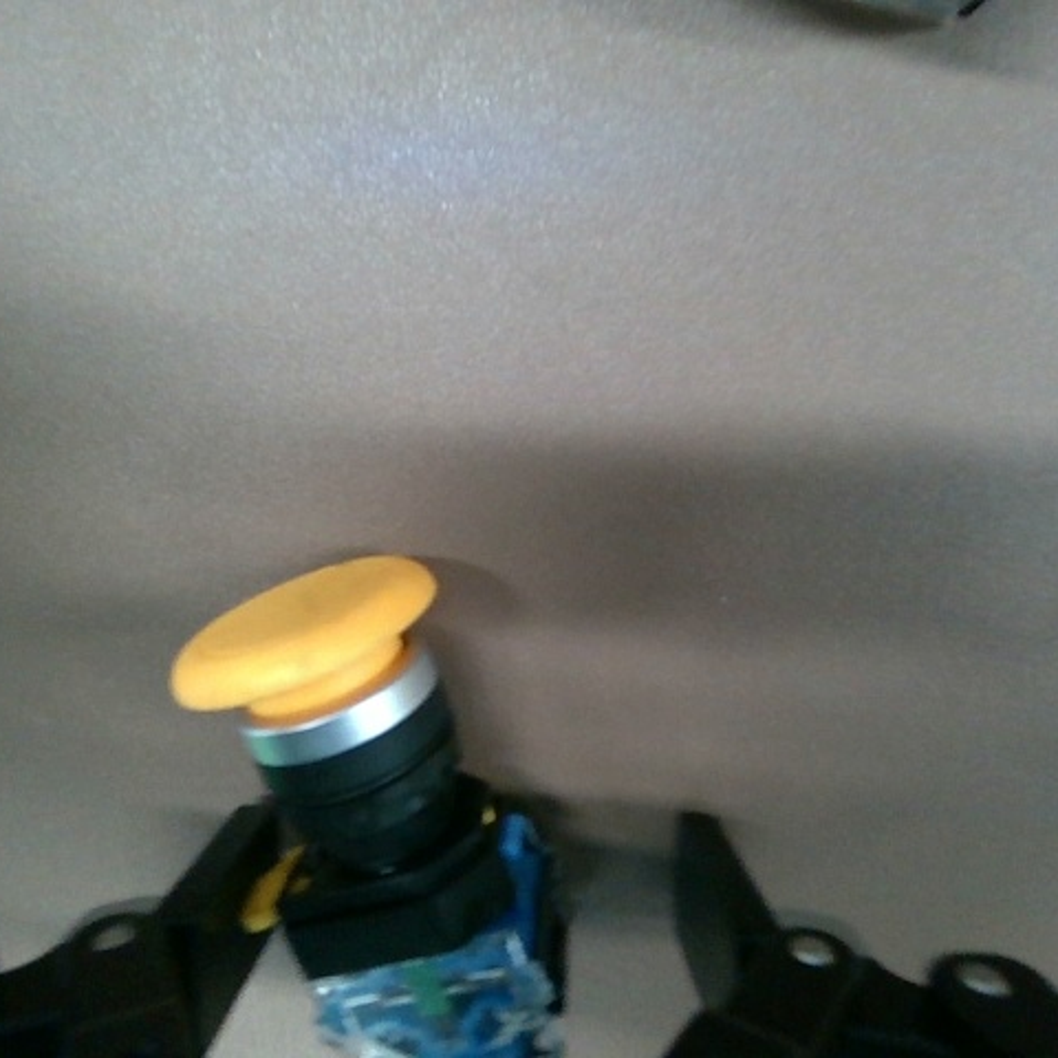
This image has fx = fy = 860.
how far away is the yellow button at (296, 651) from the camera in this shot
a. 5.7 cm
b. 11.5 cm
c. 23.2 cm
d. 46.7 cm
b. 11.5 cm
